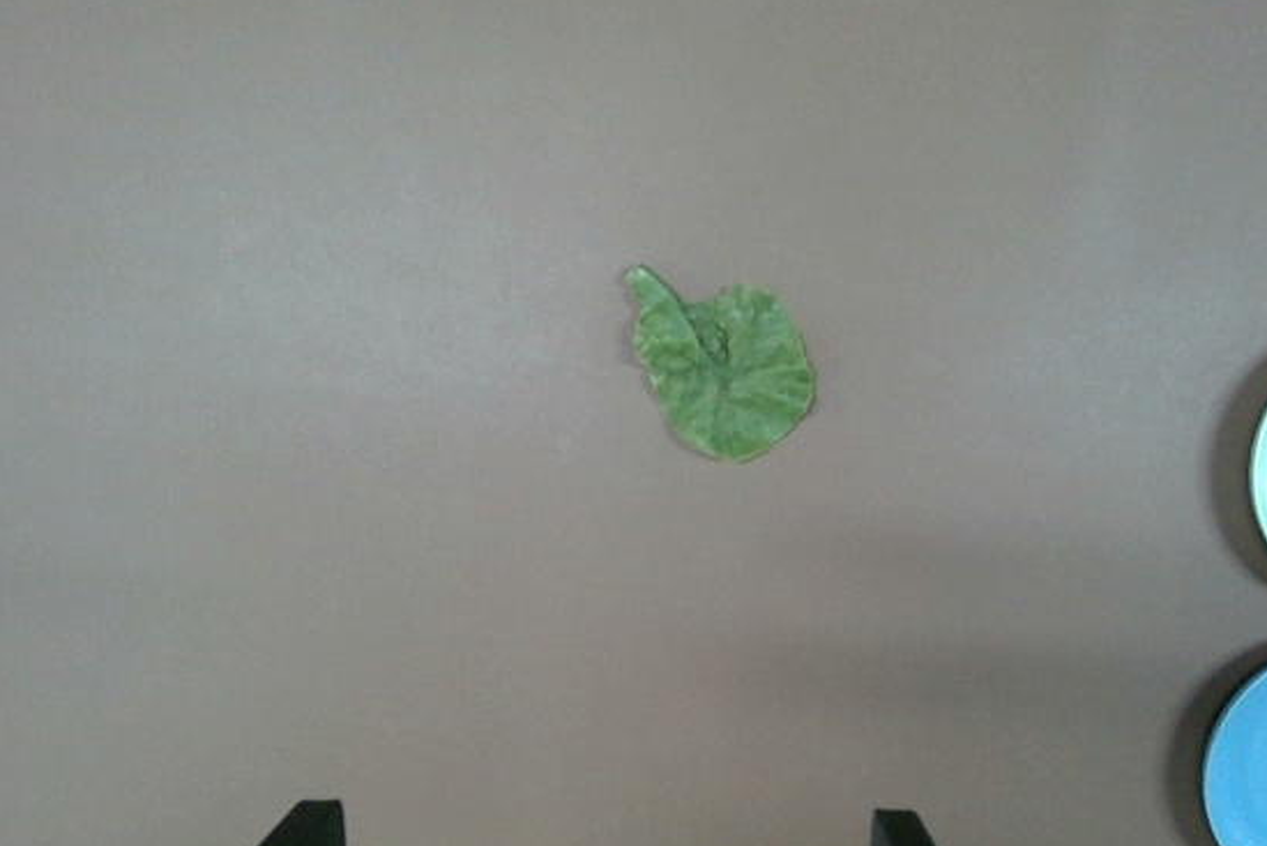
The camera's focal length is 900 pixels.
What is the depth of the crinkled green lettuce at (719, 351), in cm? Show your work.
Actual size ≈ 10.2 cm
Edge pixels: (651, 380), (791, 321)
Size in pixels = sqrt((791 - 651)^2 + (380 - 321)^2) = 152 px
Distance = focal length * actual size / size in pixels = 900 * 10.2 / 152 = 60.4 cm
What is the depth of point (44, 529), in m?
0.626
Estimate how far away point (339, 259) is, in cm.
60.1
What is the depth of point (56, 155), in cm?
59.4
